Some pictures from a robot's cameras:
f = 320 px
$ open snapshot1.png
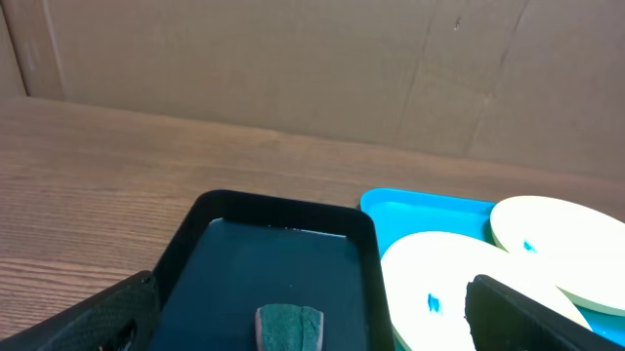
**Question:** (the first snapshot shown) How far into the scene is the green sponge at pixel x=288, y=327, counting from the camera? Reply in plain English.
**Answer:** The range from the camera to the green sponge at pixel x=288, y=327 is 9.1 in.

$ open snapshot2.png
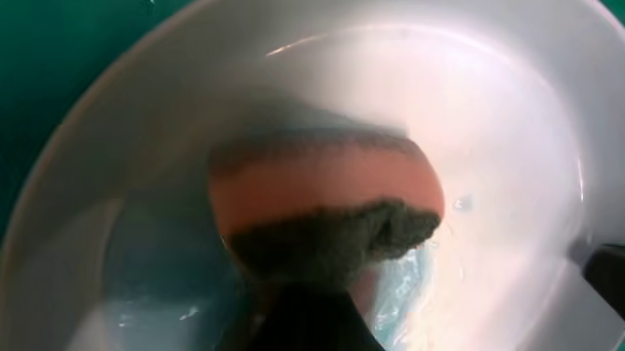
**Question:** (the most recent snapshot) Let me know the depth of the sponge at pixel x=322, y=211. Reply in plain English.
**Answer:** The sponge at pixel x=322, y=211 sits 3.3 in from the camera.

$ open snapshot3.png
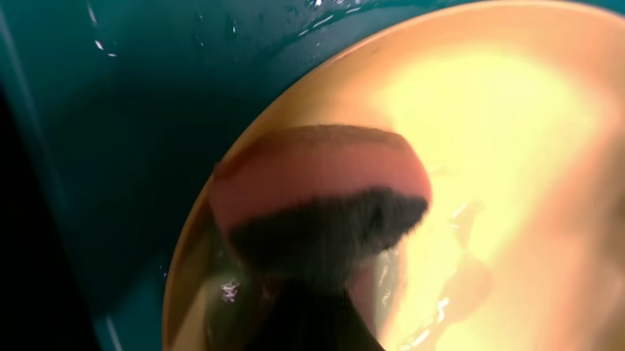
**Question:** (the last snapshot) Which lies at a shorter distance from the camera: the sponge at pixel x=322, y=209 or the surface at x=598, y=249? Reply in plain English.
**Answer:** Comparing the sponge at pixel x=322, y=209 with the surface at x=598, y=249, the nearer to the camera is the sponge at pixel x=322, y=209.

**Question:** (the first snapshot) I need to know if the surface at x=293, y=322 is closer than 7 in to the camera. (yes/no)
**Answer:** No.

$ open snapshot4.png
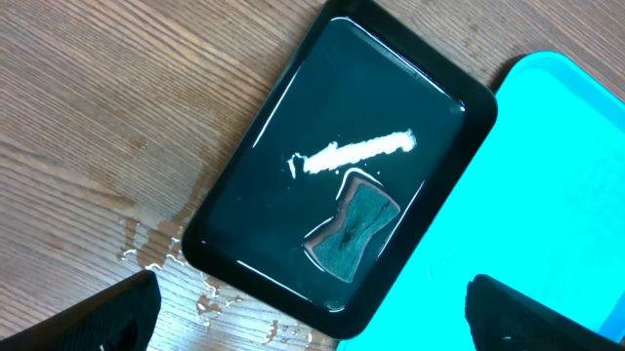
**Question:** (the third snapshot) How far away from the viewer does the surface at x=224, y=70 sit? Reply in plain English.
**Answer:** The image puts the surface at x=224, y=70 at a depth of 3.3 in.

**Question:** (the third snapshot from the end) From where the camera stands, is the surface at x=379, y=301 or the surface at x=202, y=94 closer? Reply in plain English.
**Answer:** Looking at the surface at x=379, y=301 and the surface at x=202, y=94, the camera sits closer to the surface at x=202, y=94.

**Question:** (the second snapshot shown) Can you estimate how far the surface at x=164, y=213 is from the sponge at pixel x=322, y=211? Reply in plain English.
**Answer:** Going straight from the sponge at pixel x=322, y=211 to the surface at x=164, y=213 covers 1.6 in.

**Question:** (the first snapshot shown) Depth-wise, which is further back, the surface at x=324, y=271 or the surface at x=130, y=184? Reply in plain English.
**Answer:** Of the surface at x=324, y=271 and the surface at x=130, y=184, the one farther from the camera is the surface at x=130, y=184.

